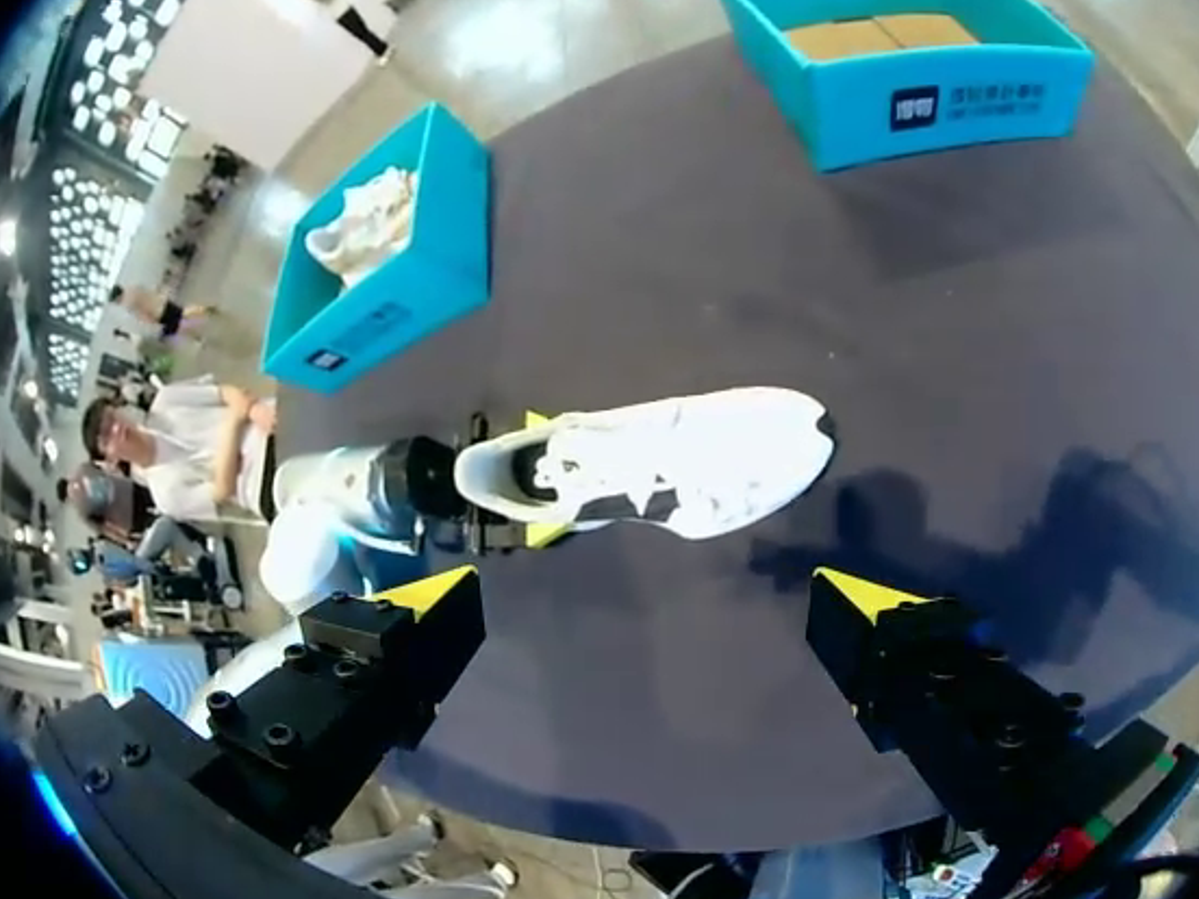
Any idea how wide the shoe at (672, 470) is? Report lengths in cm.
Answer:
9.3 cm
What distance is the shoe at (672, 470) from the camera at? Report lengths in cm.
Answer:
31.3 cm
